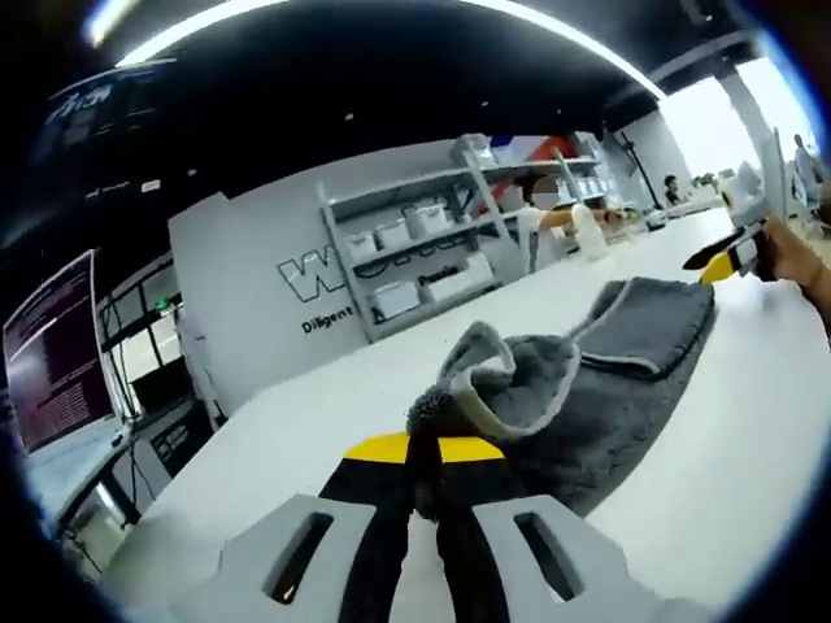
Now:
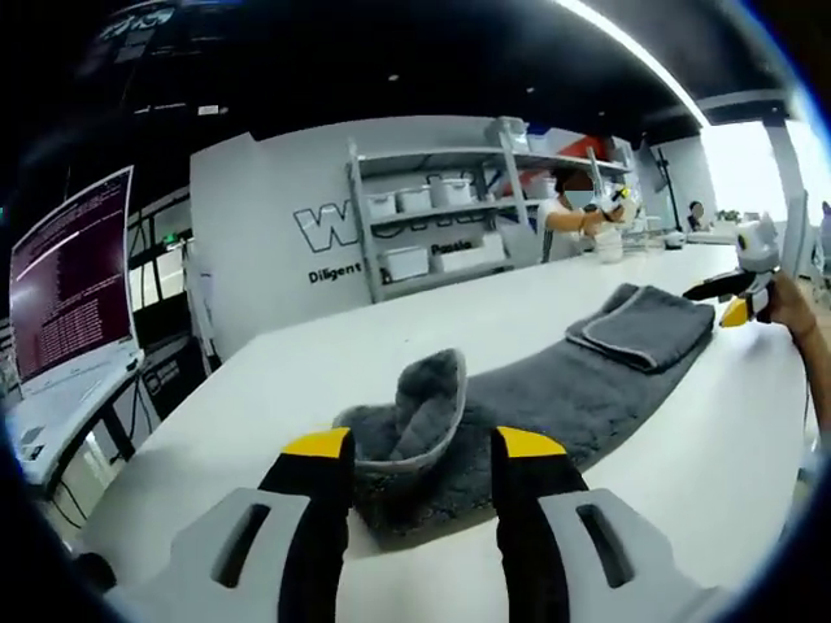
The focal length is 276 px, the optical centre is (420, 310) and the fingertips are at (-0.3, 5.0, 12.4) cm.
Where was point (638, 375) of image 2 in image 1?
[639, 386]
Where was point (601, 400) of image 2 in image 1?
[599, 427]
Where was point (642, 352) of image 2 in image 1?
[640, 358]
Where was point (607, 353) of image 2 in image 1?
[601, 367]
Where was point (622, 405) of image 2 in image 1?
[626, 428]
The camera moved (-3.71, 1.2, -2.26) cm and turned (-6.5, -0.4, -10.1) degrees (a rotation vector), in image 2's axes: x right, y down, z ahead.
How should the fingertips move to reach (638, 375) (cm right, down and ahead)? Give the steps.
Same point in image 1: (639, 386)
Lens distortion: too large to triangulate
Estimated depth ≈ 19.6 cm
Right of the camera ≈ 20.7 cm
Down from the camera ≈ 6.2 cm
Offset = (right, down, depth) - fingertips = (20.7, 6.2, 19.6) - (-0.3, 5.0, 12.4) = (21.0, 1.2, 7.2) cm
Between the fingers? no
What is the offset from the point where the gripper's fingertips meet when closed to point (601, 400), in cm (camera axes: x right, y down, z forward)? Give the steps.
Same point in image 1: (599, 427)
Lens distortion: too large to triangulate
Estimated depth ≈ 18.6 cm
Right of the camera ≈ 15.2 cm
Down from the camera ≈ 7.6 cm
Offset = (right, down, depth) - fingertips = (15.2, 7.6, 18.6) - (-0.3, 5.0, 12.4) = (15.5, 2.6, 6.2) cm
Between the fingers? no
